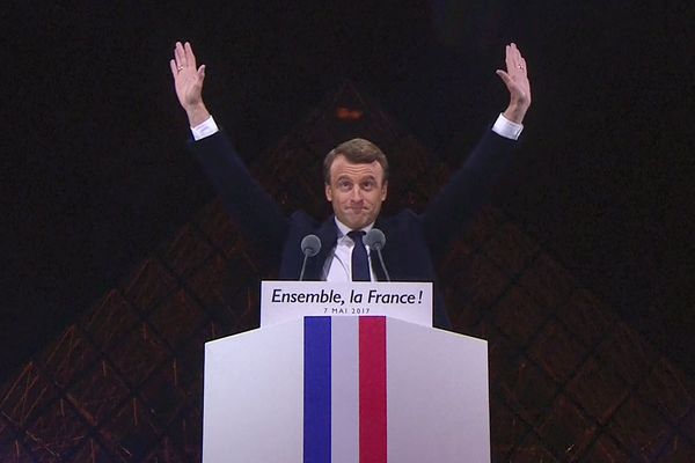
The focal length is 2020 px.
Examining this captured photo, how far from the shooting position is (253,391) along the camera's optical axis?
4.17m

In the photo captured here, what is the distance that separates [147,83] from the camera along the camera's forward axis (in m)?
7.95

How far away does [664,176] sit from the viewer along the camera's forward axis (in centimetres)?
789

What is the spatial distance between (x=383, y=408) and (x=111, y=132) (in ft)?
13.3

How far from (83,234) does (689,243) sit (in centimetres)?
233

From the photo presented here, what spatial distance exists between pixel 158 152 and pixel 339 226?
230 centimetres

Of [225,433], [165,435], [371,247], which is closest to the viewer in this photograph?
[225,433]

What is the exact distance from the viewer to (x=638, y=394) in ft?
25.4

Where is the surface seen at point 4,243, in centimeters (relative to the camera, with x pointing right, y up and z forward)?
(-129, -5, 757)

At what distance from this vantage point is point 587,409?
7.68 metres

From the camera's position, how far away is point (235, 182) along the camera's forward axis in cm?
585

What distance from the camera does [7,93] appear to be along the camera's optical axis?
783cm

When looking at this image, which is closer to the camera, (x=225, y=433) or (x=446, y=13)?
(x=225, y=433)

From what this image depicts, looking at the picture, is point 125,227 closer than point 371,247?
No

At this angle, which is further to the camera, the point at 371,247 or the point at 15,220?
the point at 15,220

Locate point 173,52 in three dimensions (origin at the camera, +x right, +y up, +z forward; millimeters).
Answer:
(-697, 716, 8086)

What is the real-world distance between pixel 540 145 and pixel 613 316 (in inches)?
29.0

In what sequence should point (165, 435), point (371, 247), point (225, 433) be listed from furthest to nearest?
point (165, 435) → point (371, 247) → point (225, 433)

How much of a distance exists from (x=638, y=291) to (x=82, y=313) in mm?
2131

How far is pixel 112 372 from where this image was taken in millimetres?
7582

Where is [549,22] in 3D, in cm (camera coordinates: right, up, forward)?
(81, 84, 809)

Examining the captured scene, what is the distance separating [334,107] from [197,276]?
0.93m

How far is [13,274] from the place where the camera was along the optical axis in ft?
24.7
